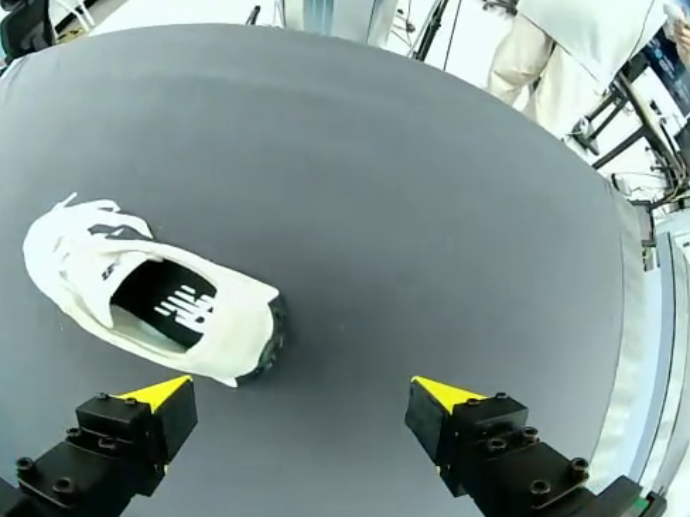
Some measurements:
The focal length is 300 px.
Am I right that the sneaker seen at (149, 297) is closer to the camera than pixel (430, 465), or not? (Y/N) Y.
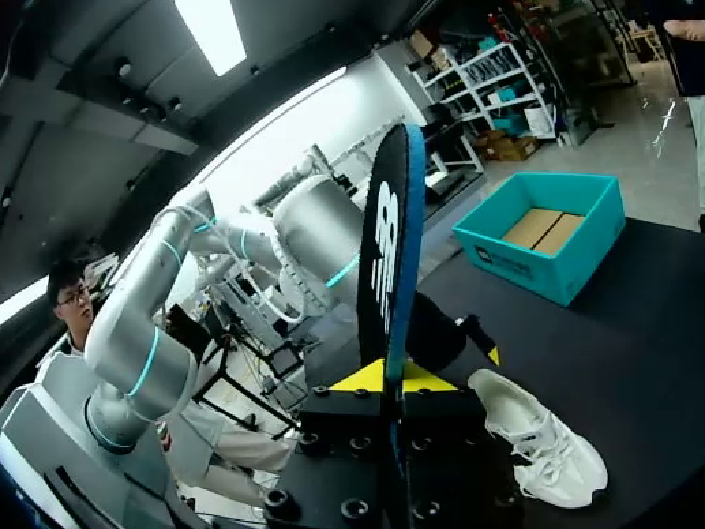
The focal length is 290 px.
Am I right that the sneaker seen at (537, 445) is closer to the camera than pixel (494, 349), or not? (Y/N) Y.
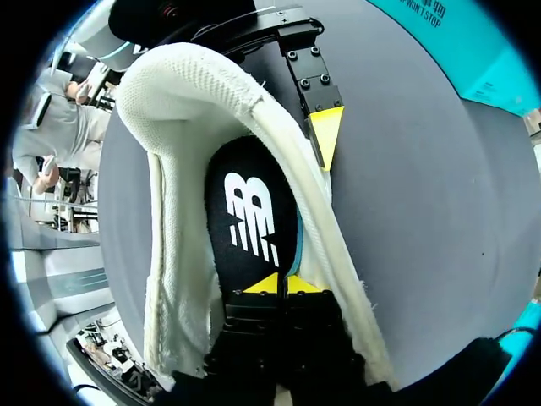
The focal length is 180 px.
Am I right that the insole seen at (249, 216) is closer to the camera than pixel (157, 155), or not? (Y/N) N.
